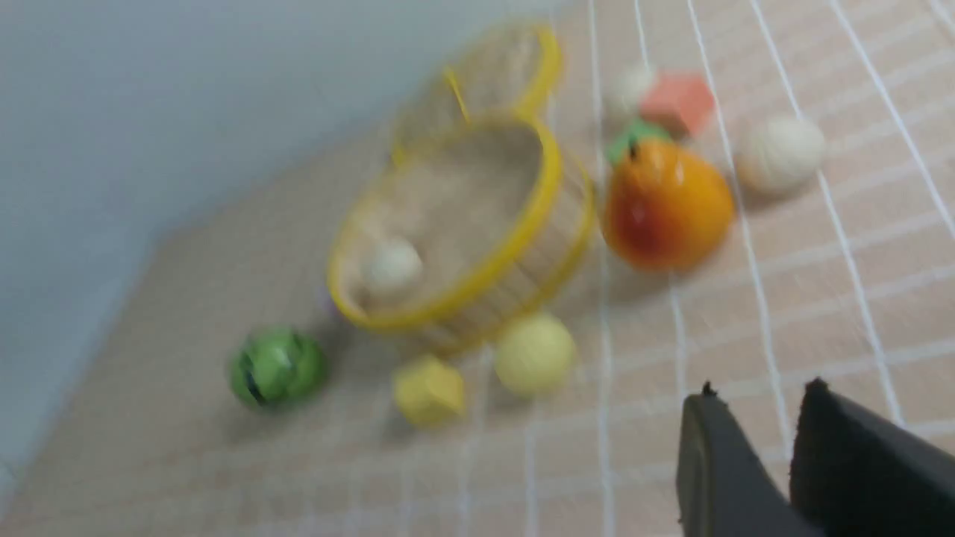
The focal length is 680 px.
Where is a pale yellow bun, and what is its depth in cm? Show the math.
Pixel: (535, 354)
Edge pixels: (498, 377), (571, 334)
Apparent size = sqrt((571 - 498)^2 + (377 - 334)^2) = 85 px
Real size ≈ 5.3 cm
Depth = focal length * real size / apparent size = 680 * 5.3 / 85 = 42.4 cm
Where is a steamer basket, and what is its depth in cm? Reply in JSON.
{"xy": [541, 186], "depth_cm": 44.6}
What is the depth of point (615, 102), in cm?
52.1
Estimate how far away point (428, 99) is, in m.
0.691
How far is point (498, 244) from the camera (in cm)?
48.0
